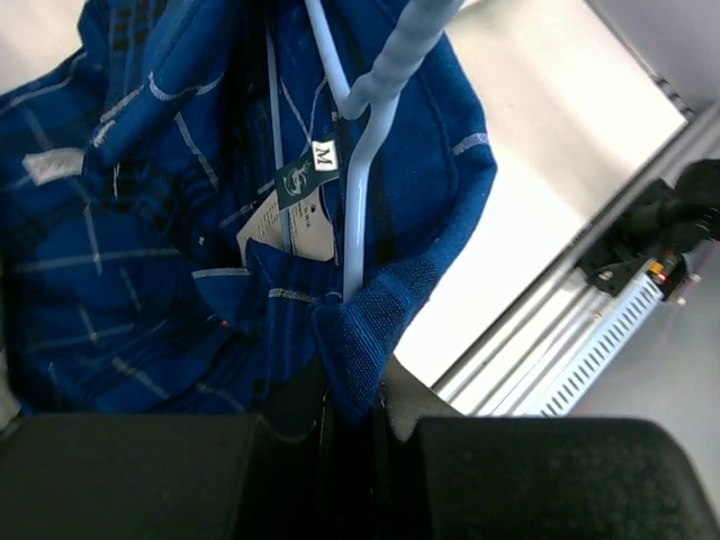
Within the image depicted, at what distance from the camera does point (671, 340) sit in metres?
0.58

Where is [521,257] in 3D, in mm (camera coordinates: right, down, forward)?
(200, -21, 548)

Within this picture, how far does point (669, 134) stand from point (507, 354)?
443mm

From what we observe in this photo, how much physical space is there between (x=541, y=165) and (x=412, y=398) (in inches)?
22.66

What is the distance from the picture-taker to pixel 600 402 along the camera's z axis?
1.764 feet

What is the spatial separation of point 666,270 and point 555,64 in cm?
33.0

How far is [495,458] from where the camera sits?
0.105 feet

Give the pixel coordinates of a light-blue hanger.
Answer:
(366, 169)

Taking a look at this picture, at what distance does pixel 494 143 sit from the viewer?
1.875ft

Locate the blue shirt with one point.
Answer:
[136, 282]

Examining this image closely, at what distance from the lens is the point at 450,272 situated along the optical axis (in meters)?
0.52

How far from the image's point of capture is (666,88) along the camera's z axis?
69.3 centimetres

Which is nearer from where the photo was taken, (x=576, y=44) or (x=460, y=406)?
(x=460, y=406)

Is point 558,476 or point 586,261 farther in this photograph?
point 586,261

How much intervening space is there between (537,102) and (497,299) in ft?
0.94

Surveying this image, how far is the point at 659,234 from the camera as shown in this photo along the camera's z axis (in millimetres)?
525

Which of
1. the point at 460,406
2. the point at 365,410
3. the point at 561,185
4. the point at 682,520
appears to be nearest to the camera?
the point at 682,520

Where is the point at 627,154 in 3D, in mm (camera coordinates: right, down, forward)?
(380, -171, 622)

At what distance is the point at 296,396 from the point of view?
0.08m
